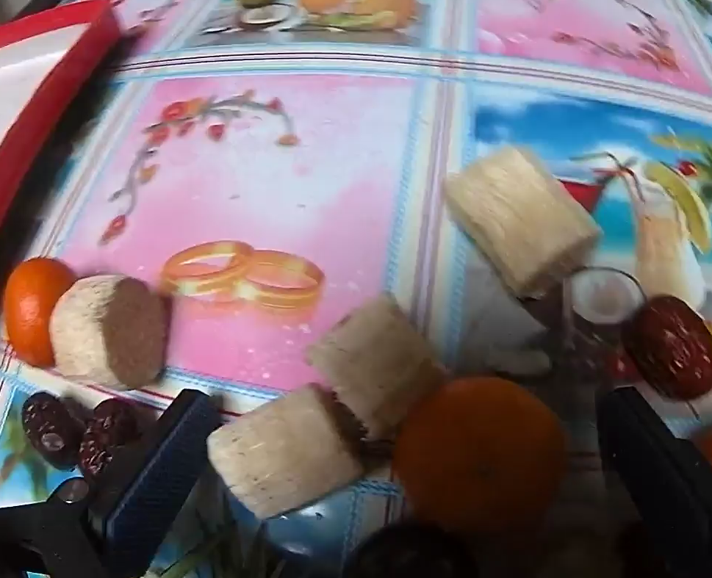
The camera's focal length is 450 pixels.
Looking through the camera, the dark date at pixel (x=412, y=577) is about 7.9 centimeters away.
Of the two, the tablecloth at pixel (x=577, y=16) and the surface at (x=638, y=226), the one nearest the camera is the surface at (x=638, y=226).
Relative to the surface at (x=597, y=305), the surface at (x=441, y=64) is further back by 5.1 centimeters.
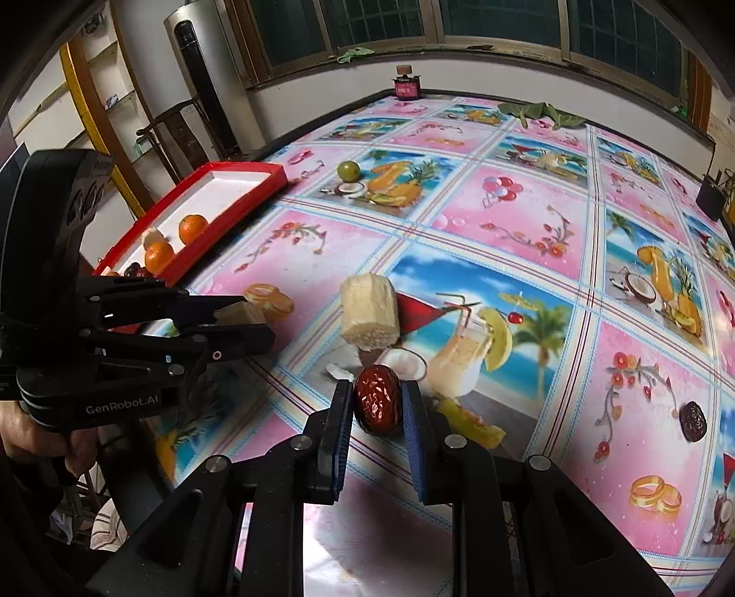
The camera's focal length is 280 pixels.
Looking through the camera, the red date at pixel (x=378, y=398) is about 11.6 centimeters away.
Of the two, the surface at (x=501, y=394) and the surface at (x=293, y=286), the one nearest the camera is the surface at (x=501, y=394).
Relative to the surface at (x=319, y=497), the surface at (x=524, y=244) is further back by 12.4 centimeters.
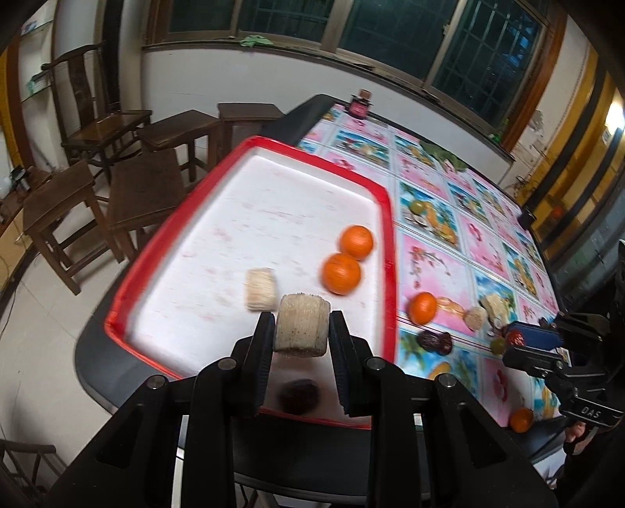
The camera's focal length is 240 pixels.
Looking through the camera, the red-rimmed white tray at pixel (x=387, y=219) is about 28.7 centimeters away.
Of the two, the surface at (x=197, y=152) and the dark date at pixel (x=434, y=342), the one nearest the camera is the dark date at pixel (x=434, y=342).
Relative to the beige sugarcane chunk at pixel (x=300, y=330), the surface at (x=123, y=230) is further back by 45.7 centimeters.
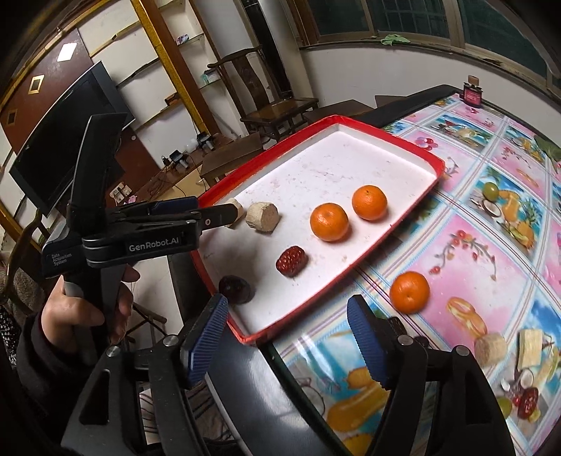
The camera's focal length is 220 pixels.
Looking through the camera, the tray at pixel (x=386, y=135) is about 25.8 centimeters away.
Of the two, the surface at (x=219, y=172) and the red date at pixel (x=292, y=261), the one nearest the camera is the red date at pixel (x=292, y=261).
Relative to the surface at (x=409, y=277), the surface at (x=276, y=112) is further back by 114.1 centimeters.
